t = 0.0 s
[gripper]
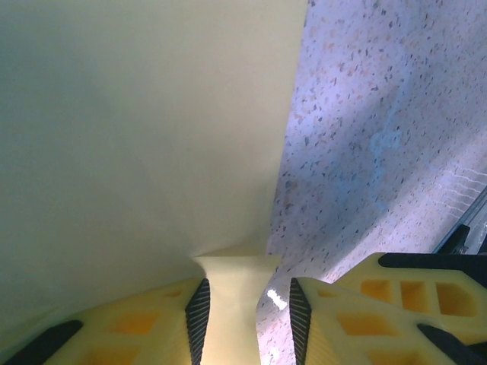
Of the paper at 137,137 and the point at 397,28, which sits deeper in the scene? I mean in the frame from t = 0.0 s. The point at 397,28
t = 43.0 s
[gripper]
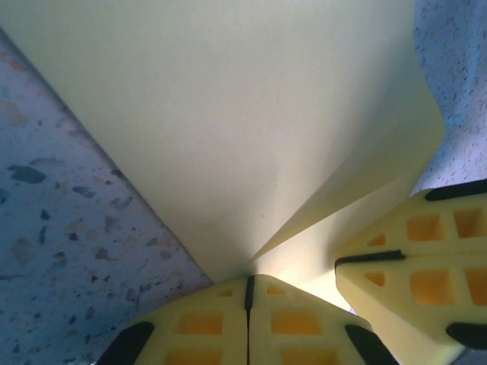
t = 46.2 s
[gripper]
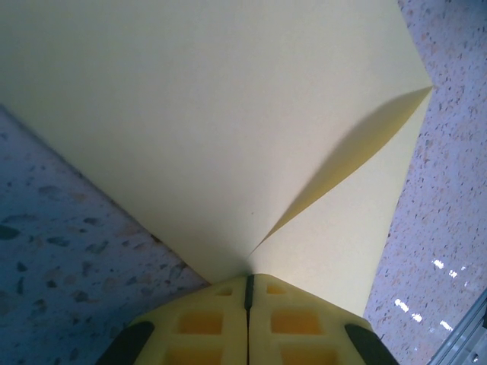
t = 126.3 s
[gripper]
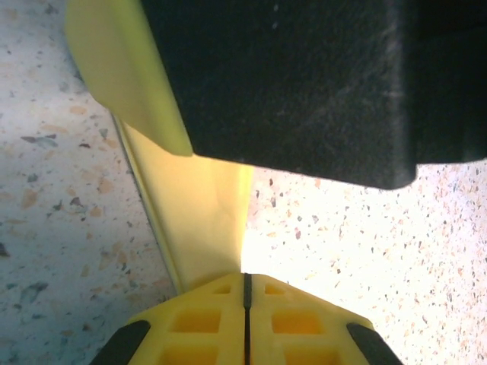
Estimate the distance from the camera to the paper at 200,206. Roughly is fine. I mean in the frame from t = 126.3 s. 9 cm
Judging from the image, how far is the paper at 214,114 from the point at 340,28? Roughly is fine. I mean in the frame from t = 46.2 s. 5 cm
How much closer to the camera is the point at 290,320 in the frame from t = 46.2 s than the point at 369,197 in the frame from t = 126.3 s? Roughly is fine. 6 cm
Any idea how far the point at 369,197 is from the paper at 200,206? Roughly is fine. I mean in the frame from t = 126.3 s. 8 cm
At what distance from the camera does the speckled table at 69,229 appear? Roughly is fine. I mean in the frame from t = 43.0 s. 6 cm
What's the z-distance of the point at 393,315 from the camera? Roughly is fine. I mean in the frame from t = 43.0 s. 8 cm
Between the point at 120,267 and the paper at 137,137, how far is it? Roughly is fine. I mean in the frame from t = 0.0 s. 3 cm
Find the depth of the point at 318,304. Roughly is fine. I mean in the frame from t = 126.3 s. 7 cm
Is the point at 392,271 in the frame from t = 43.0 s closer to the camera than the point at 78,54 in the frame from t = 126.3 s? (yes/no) No
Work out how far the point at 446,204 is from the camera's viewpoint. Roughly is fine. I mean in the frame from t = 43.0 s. 9 cm
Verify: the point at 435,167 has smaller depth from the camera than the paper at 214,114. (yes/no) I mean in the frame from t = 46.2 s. No
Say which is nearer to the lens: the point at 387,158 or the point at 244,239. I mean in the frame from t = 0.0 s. The point at 244,239
